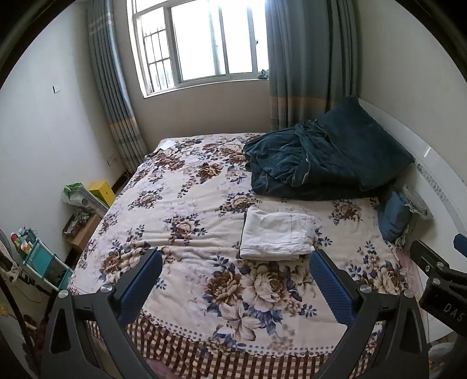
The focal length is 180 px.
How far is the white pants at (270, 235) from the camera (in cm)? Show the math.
True span ≈ 28.4 cm
Edge pixels: (242, 231), (313, 242)
Apparent span = √((313 − 242)² + (242 − 231)²) = 72 px
Depth = focal length × true span / apparent span = 180 × 28.4 / 72 = 71.0 cm
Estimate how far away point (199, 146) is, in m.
1.449
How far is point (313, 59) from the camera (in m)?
1.124
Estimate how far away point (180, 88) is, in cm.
157.7
